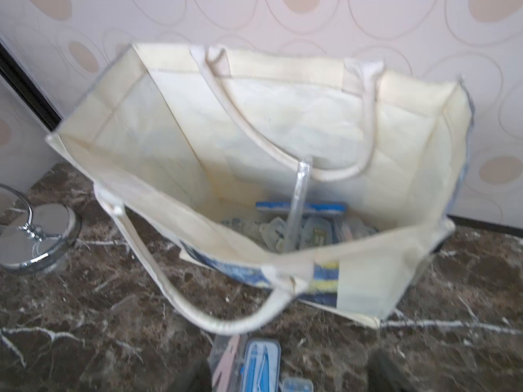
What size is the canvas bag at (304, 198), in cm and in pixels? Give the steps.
Physical size ≈ 27.9 cm
Edges: (88, 177), (445, 212)
Size in the image = √((445 - 88)² + (212 - 177)²) = 359 px
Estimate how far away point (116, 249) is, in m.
0.508
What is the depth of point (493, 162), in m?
0.429
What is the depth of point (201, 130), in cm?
38.3
